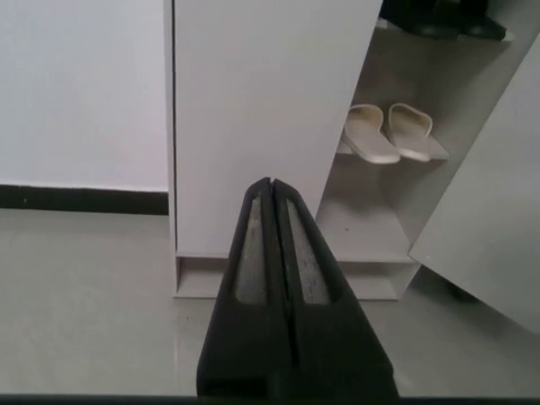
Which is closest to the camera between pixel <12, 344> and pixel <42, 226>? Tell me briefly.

Pixel <12, 344>.

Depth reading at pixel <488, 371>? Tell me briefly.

75.1 centimeters.

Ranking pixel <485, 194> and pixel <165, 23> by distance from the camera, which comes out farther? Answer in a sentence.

Pixel <485, 194>, it's more distant.

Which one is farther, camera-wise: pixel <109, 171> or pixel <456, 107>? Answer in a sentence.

That would be pixel <109, 171>.

